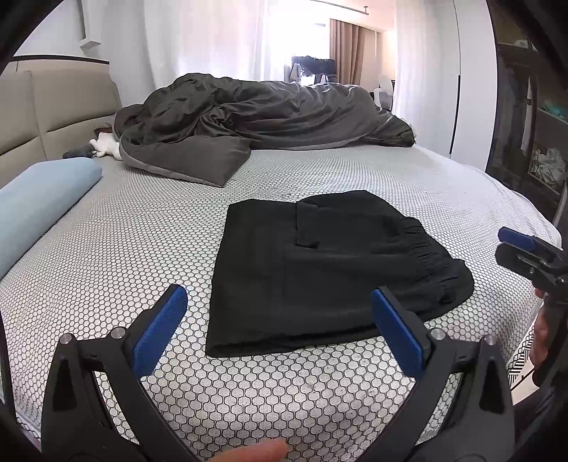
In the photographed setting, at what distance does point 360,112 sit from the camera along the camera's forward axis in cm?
105.6

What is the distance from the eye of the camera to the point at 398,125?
111.5cm

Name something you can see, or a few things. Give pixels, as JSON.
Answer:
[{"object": "dark grey duvet", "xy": [270, 117]}, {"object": "light blue pillow", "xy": [39, 199]}, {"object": "wardrobe", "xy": [525, 107]}, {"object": "bed", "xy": [142, 249]}]

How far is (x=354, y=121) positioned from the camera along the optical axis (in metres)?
1.04
